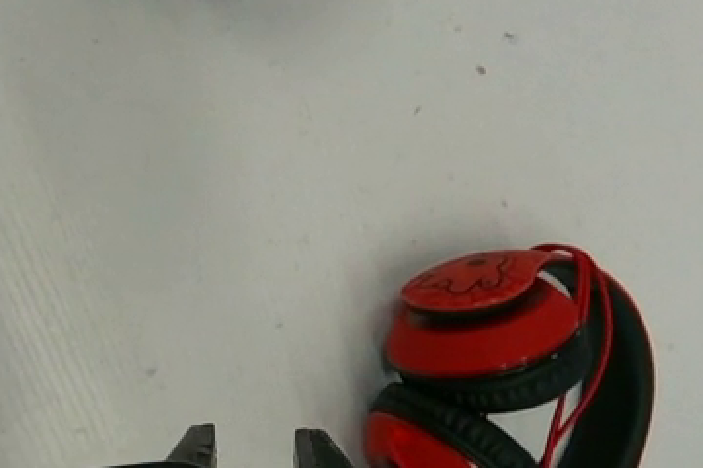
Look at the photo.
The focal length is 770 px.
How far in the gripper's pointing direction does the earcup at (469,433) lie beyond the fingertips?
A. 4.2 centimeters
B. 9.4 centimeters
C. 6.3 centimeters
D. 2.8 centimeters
B
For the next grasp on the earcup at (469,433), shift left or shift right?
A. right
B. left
A
